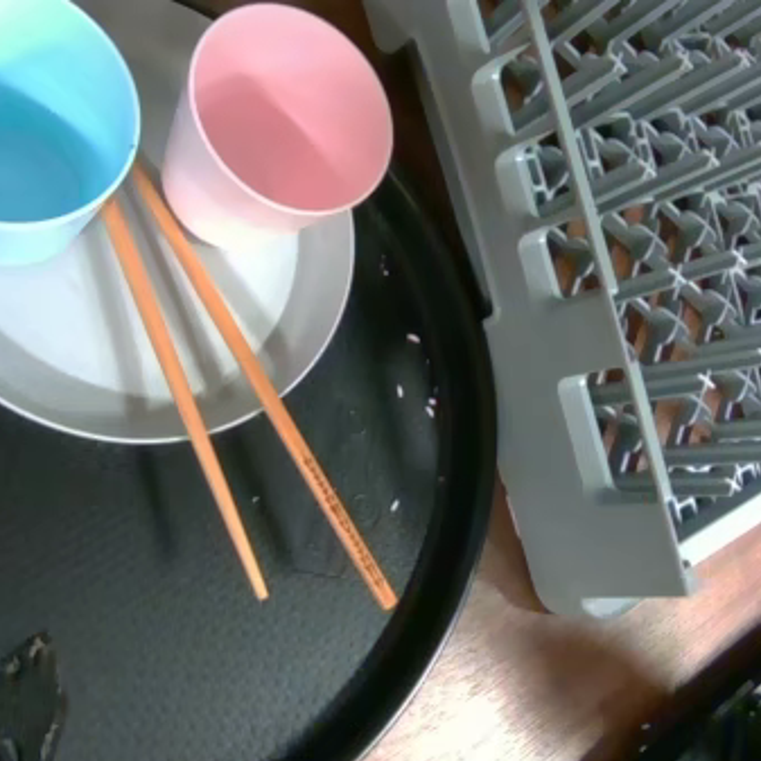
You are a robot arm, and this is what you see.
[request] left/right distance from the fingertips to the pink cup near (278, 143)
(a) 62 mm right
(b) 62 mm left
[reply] b
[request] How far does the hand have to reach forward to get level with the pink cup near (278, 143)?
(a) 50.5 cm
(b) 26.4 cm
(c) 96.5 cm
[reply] b
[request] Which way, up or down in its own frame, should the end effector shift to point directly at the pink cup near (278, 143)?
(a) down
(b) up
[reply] b
